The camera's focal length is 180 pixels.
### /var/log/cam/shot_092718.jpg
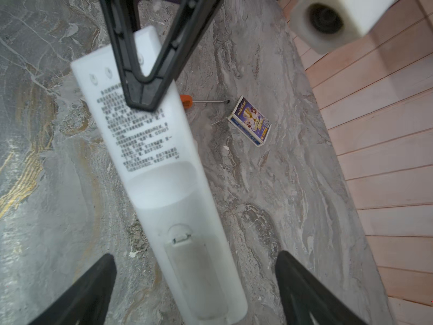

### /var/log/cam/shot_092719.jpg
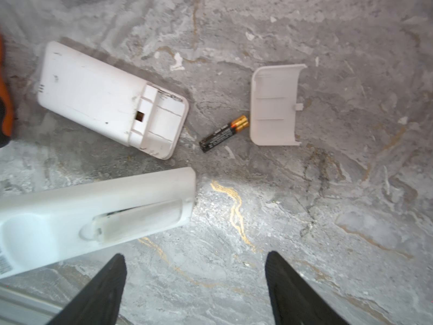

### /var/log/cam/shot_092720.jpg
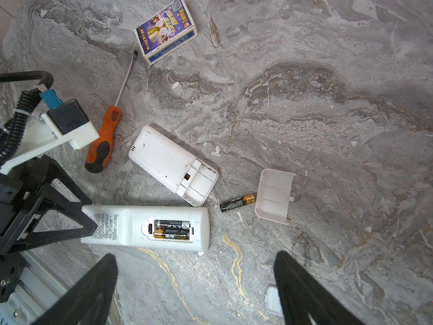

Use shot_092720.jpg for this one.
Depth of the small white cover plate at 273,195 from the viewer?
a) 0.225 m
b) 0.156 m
a)
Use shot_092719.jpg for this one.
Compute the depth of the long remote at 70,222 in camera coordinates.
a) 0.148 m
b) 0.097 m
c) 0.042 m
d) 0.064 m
b)
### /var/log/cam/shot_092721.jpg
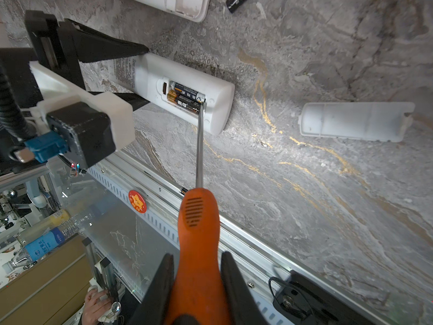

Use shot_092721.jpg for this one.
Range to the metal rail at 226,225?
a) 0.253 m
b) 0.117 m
a)
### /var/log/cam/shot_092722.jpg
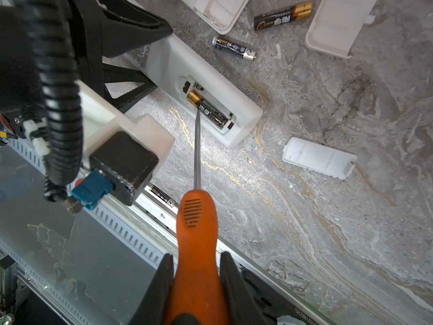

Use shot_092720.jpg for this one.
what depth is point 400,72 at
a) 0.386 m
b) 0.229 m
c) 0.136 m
b)
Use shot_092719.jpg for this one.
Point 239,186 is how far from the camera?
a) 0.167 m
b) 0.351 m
a)
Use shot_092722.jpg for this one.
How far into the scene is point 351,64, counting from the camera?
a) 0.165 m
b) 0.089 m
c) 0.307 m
a)
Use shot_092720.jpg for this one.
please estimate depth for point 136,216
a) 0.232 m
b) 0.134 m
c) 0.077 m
a)
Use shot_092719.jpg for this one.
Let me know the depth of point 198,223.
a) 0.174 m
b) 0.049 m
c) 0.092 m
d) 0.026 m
a)
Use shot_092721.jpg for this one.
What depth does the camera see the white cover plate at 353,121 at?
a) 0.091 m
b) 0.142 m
b)
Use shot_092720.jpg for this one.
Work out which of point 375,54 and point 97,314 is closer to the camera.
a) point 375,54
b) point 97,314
b)
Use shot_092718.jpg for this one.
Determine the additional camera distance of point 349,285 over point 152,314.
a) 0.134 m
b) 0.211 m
b)
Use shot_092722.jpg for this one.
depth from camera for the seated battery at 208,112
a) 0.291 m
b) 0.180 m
b)
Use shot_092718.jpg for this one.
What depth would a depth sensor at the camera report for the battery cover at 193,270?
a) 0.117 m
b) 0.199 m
a)
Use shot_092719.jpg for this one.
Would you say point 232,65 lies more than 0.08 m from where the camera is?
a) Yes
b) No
a)
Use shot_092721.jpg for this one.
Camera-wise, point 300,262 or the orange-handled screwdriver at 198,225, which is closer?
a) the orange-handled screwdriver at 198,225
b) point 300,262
a)
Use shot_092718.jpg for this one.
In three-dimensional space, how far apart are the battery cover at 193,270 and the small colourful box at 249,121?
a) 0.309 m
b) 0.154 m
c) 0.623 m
a)
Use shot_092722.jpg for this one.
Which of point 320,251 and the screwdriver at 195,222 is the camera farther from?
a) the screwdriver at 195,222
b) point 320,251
b)
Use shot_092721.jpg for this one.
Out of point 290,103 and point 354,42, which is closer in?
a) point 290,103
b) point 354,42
b)
